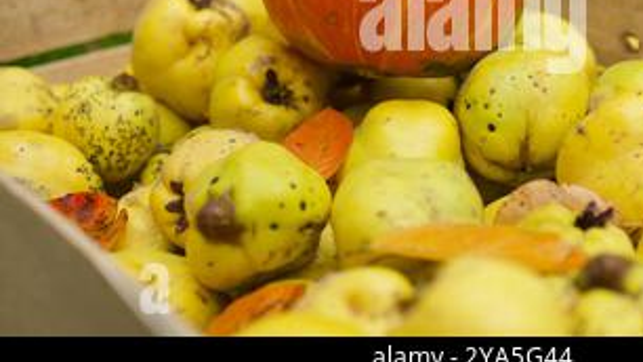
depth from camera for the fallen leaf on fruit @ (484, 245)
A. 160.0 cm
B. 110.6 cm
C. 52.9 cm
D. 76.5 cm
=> D
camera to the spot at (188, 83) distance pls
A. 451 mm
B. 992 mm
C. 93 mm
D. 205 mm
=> B
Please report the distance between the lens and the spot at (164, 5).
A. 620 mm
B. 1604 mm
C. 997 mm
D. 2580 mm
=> C
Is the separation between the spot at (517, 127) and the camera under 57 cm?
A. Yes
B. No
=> B
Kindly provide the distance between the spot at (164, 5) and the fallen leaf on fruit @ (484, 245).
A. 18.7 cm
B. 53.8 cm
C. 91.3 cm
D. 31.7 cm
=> D
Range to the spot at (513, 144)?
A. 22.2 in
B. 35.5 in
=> B
